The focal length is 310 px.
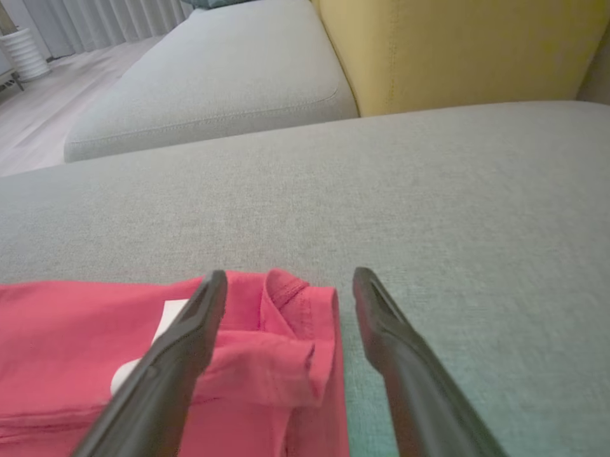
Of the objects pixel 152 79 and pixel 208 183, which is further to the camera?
pixel 152 79

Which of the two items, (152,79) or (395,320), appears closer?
(395,320)

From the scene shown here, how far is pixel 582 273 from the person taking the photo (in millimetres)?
181

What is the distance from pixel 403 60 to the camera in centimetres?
44.9

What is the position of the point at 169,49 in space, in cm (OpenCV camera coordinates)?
(-36.0, -47.5, 83.7)

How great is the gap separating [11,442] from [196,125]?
19.43 inches

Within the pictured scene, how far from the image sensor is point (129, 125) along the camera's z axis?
0.546 m

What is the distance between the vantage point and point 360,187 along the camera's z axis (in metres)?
0.255

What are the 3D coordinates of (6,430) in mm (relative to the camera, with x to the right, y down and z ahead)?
(-153, 103, 137)

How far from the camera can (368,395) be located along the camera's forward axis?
14.3cm

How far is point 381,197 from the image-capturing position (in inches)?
9.61

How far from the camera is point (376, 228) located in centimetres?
21.9

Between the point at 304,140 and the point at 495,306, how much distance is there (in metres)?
0.239

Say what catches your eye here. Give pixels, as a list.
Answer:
- red cloth (271, 355)

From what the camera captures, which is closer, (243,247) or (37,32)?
(243,247)

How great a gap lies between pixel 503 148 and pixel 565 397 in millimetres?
214

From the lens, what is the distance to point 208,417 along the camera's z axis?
0.446 ft

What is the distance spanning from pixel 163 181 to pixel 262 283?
0.624ft
